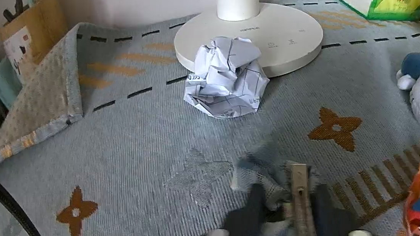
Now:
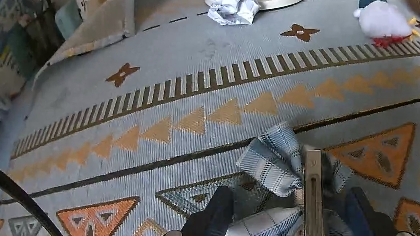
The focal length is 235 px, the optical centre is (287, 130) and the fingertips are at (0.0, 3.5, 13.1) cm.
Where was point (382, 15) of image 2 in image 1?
out of view
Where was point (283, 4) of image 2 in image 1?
[297, 66]
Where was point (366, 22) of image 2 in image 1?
out of view
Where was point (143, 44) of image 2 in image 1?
[96, 143]
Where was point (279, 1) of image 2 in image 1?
[291, 62]
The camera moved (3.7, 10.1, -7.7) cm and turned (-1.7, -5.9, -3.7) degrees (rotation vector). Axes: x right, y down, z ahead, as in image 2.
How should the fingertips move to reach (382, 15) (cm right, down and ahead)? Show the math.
Same point in image 1: out of view, so can't triangulate
Depth by eye ≈ 20.6 cm
Right of the camera ≈ 9.7 cm
Down from the camera ≈ -11.8 cm
Offset = (right, down, depth) − fingertips = (9.7, -11.8, 20.6) − (0.0, 3.5, 13.1) = (9.7, -15.3, 7.5) cm
Between the fingers? no
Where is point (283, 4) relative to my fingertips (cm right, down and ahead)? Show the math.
Same point in image 1: (297, 66)
Lens distortion: too large to triangulate
Depth by eye ≈ 26.9 cm
Right of the camera ≈ -0.5 cm
Down from the camera ≈ -16.1 cm
Offset = (right, down, depth) − fingertips = (-0.5, -16.1, 26.9) − (0.0, 3.5, 13.1) = (-0.5, -19.6, 13.8) cm
Between the fingers? no
